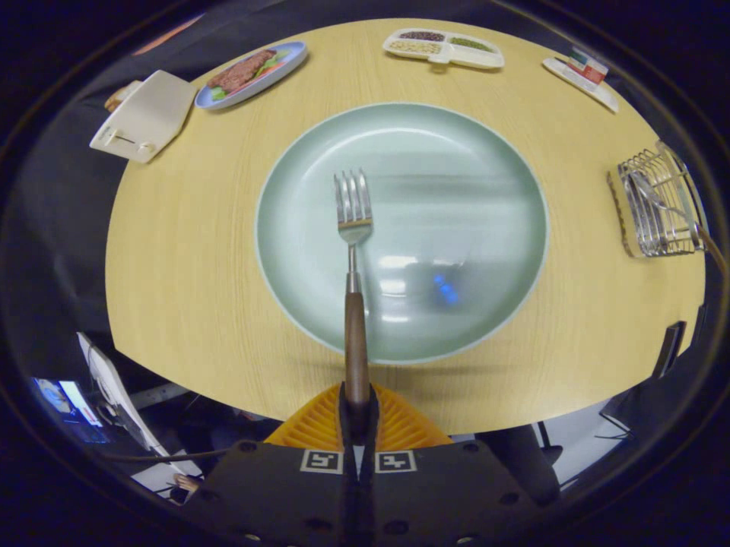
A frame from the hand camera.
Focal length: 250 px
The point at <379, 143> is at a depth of 17.3 centimeters.
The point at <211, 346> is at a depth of 21.0 centimeters.
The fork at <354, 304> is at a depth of 14.0 centimeters.
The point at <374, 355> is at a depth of 14.8 centimeters.
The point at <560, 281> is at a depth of 14.6 centimeters.
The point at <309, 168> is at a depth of 18.0 centimeters.
